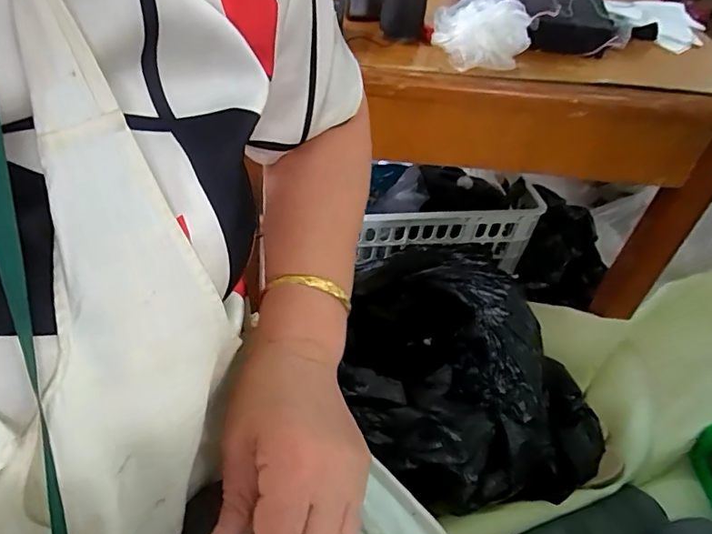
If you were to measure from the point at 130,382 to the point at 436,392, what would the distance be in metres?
0.622

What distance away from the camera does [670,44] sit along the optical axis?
66.4cm

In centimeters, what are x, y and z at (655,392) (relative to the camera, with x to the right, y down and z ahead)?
(52.1, 22.0, 95.8)

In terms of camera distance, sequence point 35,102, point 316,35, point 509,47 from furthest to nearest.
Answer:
point 509,47, point 316,35, point 35,102

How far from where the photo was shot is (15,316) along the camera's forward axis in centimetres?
16.3

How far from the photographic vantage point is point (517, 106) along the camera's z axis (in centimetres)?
57.6

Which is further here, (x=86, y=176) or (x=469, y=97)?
(x=469, y=97)

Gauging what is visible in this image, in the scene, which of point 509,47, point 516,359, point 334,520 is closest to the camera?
point 334,520

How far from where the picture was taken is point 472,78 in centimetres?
54.9

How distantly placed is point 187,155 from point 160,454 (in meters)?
0.140

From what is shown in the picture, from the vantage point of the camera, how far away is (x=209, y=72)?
204 millimetres

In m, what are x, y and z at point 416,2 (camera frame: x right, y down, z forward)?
(0.065, -0.290, 0.571)

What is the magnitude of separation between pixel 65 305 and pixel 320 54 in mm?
210

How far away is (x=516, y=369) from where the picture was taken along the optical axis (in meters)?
0.638

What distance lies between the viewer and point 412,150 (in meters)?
0.644

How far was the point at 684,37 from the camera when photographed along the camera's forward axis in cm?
67.4

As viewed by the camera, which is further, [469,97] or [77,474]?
[469,97]

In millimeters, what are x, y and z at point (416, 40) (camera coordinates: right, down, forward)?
(67, -259, 596)

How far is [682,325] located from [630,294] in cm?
41.1

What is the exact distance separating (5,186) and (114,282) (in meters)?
0.051

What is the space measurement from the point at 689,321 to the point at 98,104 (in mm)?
1185

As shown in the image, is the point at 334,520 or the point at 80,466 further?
the point at 334,520

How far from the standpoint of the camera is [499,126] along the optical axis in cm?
58.7
